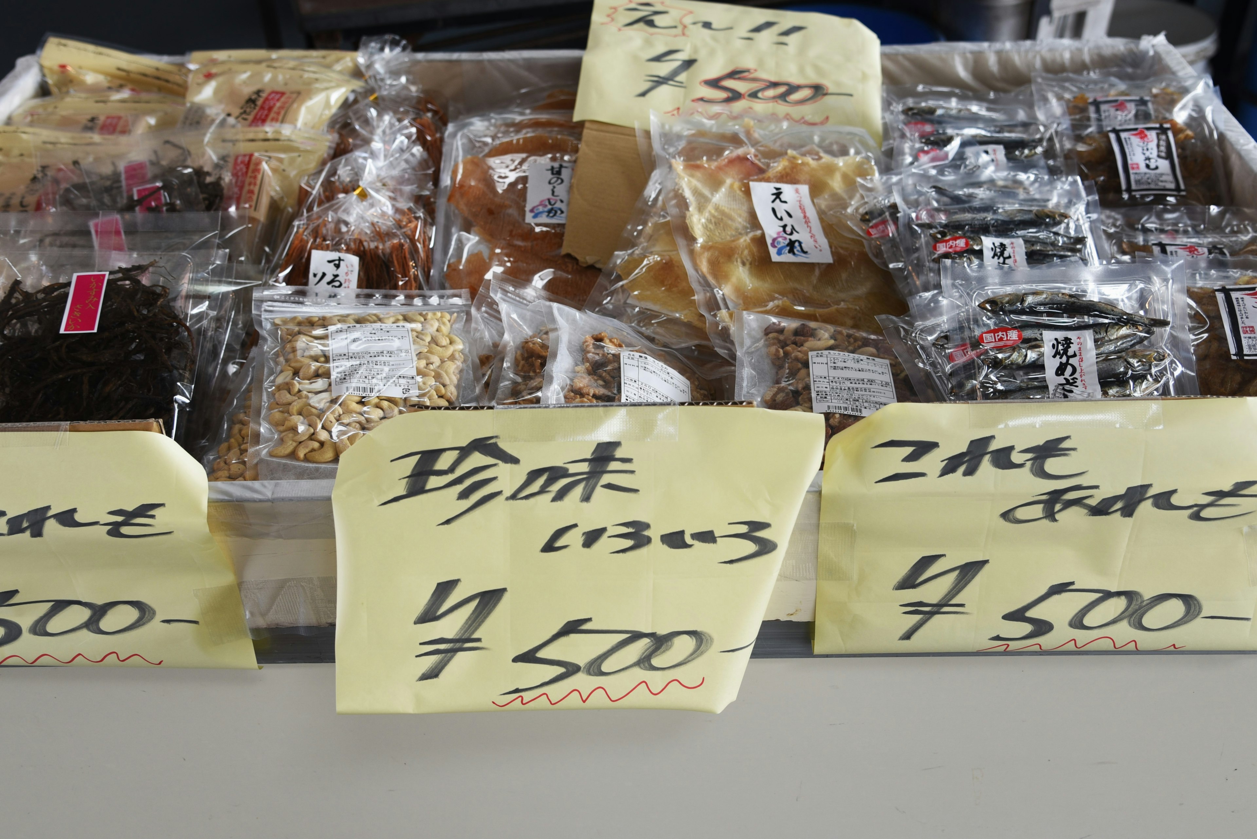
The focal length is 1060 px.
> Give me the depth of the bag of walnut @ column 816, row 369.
That's 77.1 centimeters.
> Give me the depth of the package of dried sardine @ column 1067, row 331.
That's 76.5 centimeters.
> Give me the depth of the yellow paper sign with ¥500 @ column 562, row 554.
That's 64.8 centimeters.
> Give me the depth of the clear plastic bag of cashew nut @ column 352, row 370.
That's 78.4 centimeters.
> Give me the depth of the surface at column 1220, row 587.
That's 68.1 centimeters.
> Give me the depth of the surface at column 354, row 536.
That's 63.5 centimeters.
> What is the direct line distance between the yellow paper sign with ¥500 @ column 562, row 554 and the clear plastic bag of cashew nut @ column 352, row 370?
Somewhere around 24.4 centimeters.
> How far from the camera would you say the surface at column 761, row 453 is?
Roughly 63.0 centimeters from the viewpoint.
